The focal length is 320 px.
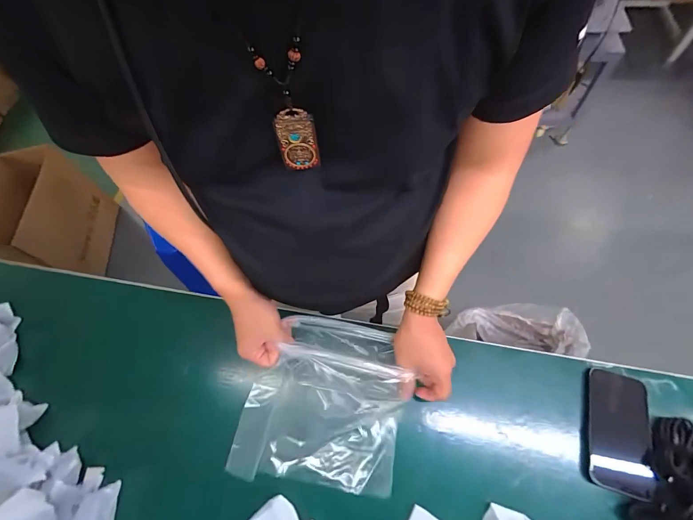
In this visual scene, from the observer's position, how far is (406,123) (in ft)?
0.780

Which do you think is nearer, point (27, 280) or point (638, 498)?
point (638, 498)

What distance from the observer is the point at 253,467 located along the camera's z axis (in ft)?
1.383

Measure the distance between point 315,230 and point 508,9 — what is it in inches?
8.53

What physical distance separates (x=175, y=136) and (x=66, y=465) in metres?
0.520

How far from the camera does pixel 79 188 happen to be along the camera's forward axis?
4.560 ft

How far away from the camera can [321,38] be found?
18.7cm

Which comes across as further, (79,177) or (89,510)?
(79,177)

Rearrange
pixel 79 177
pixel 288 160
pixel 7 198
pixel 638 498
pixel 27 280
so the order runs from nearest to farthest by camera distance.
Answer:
pixel 288 160 < pixel 638 498 < pixel 27 280 < pixel 7 198 < pixel 79 177

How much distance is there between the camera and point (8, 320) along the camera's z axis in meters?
0.563

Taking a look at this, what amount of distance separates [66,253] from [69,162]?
395 millimetres

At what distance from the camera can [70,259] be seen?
4.233 feet

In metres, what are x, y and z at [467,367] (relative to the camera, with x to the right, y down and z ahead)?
(0.186, 0.166, 0.490)

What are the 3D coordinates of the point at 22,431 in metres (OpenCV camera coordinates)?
(-0.486, 0.257, 0.477)

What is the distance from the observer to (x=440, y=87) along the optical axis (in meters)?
0.220

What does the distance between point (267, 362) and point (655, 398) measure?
0.543 m

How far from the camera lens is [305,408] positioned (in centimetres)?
47.7

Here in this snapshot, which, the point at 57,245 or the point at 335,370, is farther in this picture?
the point at 57,245

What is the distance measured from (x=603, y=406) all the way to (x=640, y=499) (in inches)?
4.15

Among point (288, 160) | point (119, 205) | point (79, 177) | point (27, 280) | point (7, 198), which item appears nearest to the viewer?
point (288, 160)

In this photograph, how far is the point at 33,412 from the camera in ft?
1.634

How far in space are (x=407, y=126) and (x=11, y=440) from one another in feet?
2.204

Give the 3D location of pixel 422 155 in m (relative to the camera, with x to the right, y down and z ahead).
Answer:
(0.064, -0.088, 0.267)
